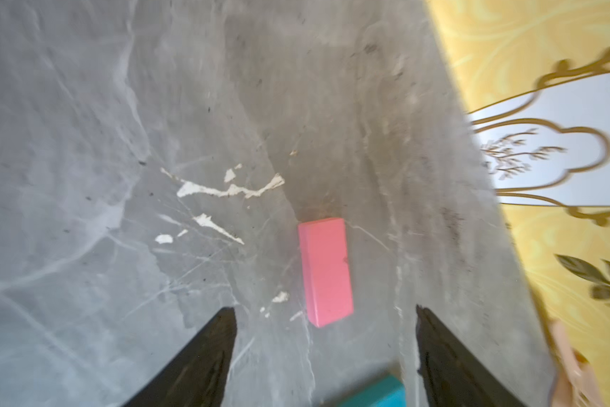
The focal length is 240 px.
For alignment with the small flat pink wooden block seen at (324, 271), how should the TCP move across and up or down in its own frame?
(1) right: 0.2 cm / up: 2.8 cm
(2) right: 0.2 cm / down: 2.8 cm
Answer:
(2) right: 0.2 cm / down: 2.8 cm
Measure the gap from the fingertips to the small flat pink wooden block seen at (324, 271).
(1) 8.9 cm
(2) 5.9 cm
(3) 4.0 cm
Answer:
(2) 5.9 cm
